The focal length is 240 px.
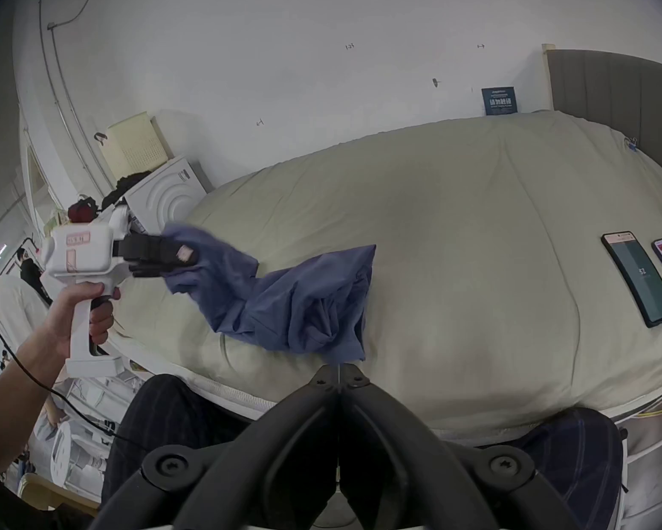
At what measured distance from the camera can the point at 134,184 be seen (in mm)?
1141

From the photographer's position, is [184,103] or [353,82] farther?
[184,103]

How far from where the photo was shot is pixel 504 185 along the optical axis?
37.6 centimetres

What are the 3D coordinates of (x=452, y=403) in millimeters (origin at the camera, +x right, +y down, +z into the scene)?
(112, 129, 182)

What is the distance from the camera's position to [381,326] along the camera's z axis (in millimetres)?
273

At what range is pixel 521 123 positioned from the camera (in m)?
0.585

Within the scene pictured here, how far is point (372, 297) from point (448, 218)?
19.7 centimetres

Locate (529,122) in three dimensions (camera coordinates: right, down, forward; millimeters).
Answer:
(702, -508, 567)

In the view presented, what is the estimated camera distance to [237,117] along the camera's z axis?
122.7cm

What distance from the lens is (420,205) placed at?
1.402ft

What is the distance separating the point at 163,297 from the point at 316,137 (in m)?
1.097

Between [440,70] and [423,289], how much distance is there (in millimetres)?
1129

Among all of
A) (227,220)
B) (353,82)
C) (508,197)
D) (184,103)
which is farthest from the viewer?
(184,103)

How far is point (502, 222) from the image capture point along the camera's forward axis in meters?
0.313

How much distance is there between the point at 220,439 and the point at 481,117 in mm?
1387

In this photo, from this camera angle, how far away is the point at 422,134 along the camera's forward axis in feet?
2.587

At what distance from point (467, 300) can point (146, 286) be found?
896mm

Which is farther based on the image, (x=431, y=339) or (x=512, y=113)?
(x=512, y=113)

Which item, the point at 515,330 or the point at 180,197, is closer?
the point at 515,330

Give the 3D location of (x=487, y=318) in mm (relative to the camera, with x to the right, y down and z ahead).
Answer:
(169, 58, 224)

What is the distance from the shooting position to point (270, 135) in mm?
1270

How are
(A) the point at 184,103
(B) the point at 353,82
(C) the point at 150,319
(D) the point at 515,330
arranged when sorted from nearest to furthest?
(D) the point at 515,330, (C) the point at 150,319, (B) the point at 353,82, (A) the point at 184,103

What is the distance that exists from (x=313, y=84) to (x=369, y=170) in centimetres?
77.3
